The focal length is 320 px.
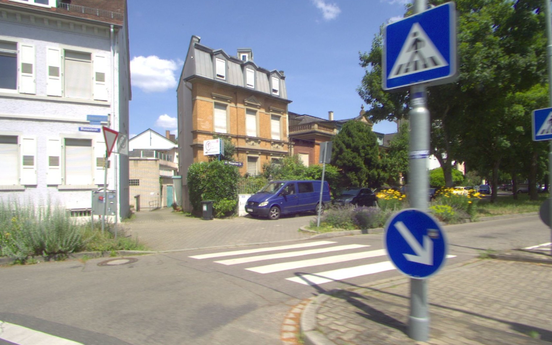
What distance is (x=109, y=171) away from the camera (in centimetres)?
1402

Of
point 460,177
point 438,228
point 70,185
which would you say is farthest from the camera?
point 460,177

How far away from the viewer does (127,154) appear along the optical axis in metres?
9.35

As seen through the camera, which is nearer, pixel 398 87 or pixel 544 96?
pixel 398 87

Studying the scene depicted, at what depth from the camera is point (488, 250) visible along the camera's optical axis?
7.46 meters

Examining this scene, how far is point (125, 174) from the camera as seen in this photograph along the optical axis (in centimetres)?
1889

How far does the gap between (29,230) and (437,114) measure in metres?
17.6

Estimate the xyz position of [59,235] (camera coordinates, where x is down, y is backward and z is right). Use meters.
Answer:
(1.35, -7.10, -4.84)

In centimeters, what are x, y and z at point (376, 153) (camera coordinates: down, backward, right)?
(-153, -2637, 825)

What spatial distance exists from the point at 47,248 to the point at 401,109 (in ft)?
53.7

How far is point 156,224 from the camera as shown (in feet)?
44.8

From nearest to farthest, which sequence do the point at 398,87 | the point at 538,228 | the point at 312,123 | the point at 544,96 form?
the point at 398,87
the point at 538,228
the point at 544,96
the point at 312,123

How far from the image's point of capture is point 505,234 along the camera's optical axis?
10.2 meters

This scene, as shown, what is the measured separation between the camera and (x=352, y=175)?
2618cm

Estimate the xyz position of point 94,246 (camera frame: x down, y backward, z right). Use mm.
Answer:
(1686, -7516, -4291)

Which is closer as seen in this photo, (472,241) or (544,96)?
(472,241)

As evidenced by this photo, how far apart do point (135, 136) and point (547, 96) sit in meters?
67.7

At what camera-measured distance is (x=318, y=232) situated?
1023cm

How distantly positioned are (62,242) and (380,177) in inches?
915

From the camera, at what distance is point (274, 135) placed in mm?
24764

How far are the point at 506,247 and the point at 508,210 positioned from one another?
12.4 m

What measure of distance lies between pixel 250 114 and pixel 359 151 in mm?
9438

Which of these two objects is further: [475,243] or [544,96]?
[544,96]
